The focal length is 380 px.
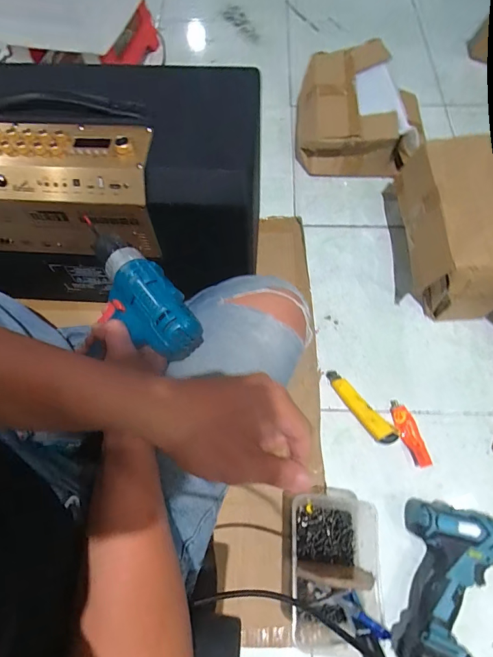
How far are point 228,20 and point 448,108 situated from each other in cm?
77.1

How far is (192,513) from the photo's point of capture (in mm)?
393

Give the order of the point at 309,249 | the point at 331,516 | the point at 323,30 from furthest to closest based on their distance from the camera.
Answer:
the point at 323,30
the point at 309,249
the point at 331,516

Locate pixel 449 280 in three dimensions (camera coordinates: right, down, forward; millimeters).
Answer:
(337, -80, 635)

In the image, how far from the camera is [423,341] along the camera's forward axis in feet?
2.37

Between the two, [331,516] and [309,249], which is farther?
[309,249]

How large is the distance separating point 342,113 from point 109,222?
2.082ft

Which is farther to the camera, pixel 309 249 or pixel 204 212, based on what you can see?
pixel 309 249

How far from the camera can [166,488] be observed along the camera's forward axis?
15.30 inches

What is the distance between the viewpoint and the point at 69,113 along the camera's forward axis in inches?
20.63

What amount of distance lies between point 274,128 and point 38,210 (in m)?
0.68

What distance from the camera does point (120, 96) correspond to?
21.21 inches

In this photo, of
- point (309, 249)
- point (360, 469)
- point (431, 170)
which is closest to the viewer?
point (360, 469)

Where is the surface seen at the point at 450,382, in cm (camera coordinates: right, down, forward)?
(36.4, 9.7, 68.3)

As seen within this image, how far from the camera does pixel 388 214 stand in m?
0.87

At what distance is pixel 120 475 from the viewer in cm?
34.1

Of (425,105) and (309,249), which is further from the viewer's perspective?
(425,105)

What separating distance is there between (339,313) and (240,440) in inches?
21.36

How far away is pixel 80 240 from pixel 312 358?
43.0 cm

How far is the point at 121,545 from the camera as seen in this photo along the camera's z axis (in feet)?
1.01

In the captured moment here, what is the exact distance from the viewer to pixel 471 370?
2.280ft

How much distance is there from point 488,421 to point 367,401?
206 millimetres

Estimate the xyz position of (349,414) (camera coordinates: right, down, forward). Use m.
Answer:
(0.181, 0.150, 0.669)
